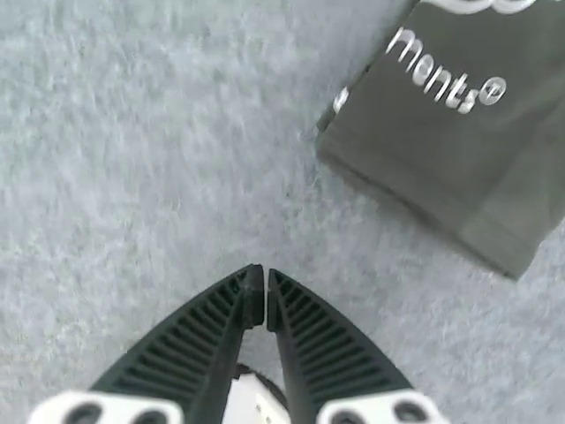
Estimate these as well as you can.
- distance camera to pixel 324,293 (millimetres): 259
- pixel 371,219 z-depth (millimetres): 252
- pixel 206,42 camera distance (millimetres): 230
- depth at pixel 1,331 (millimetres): 252
